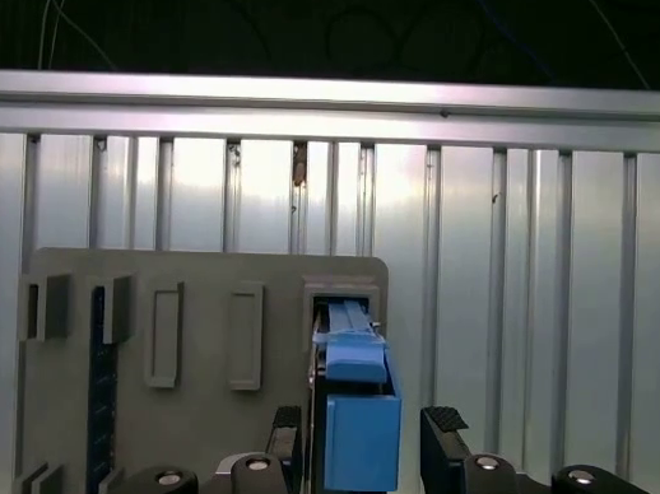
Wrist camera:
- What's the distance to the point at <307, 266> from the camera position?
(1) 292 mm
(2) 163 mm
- (1) 292 mm
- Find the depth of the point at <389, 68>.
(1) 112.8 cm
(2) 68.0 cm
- (1) 112.8 cm
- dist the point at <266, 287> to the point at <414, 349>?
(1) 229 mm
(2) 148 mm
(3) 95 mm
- (3) 95 mm
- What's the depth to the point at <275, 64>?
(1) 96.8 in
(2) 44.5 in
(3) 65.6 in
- (2) 44.5 in
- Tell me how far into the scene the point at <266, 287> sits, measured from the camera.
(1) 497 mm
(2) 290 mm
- (2) 290 mm
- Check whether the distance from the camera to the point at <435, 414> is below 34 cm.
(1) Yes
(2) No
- (1) Yes
